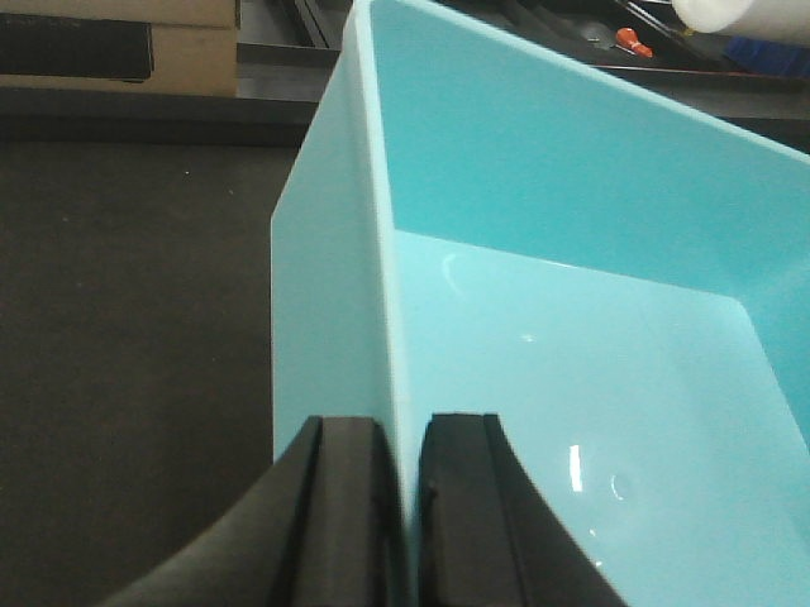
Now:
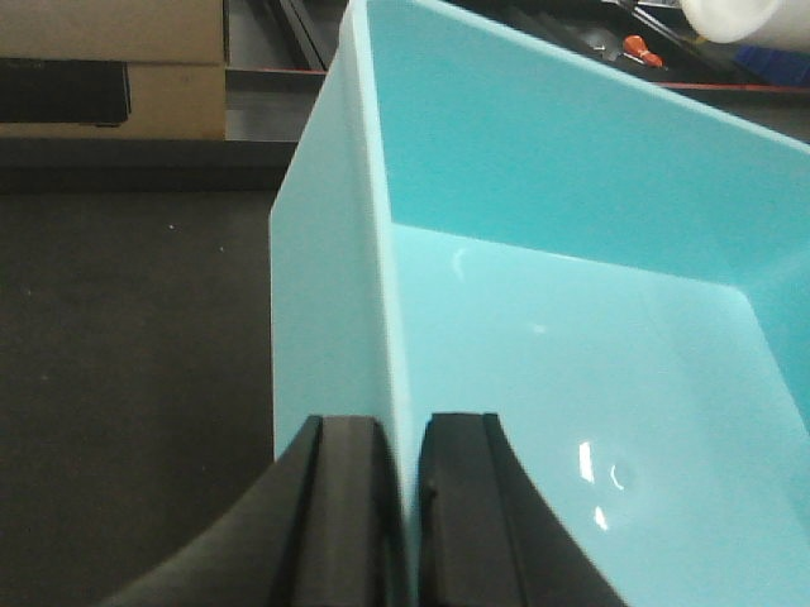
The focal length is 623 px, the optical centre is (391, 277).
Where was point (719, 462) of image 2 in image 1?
[716, 464]
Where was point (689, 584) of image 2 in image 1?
[685, 585]
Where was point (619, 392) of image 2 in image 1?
[616, 394]
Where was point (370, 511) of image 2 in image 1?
on the gripper
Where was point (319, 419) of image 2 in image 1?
on the gripper
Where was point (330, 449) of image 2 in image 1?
on the gripper
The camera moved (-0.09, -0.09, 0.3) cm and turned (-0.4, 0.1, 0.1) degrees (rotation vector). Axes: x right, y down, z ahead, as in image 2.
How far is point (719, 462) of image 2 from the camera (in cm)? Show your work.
In image 1: (716, 464)
Lens distortion: small
Corrected for the turn = (716, 464) rotated by (0.4, -0.1, -0.1) degrees = (714, 459)
Parallax in x = 714 − 719 = -5 px, too small to triangulate
Depth by eye ≈ 28.6 cm
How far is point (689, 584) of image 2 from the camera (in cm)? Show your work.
In image 1: (685, 585)
Lens distortion: small
Corrected for the turn = (685, 585) rotated by (0.4, -0.1, -0.1) degrees = (683, 579)
Parallax in x = 683 − 689 = -6 px, too small to triangulate
Depth by eye ≈ 24.9 cm
